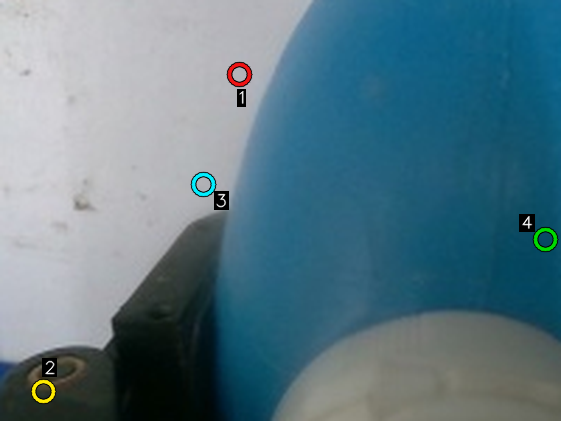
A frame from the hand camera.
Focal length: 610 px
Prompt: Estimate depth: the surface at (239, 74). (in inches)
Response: 8.8 inches

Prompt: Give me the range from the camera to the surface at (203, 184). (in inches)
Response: 9.4 inches

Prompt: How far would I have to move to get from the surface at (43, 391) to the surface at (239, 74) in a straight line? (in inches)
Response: 6.6 inches

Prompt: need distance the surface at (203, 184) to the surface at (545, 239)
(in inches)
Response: 7.3 inches

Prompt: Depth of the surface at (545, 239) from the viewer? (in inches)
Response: 2.5 inches

